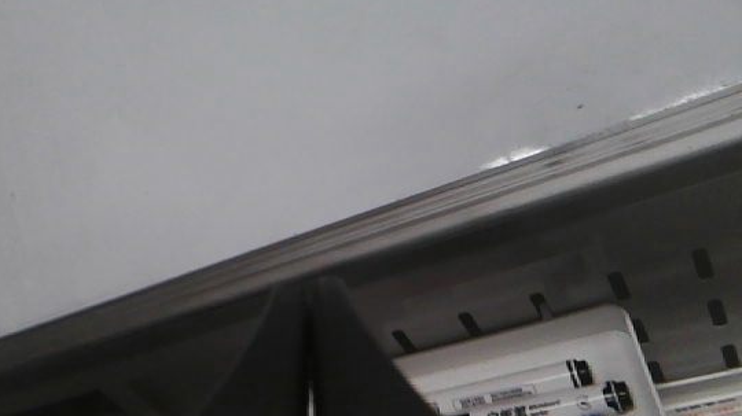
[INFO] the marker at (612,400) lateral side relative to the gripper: right
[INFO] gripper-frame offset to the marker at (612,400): right: 154 mm, down: 166 mm, forward: 173 mm
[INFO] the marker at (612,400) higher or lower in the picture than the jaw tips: lower
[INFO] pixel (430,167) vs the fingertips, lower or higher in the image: higher
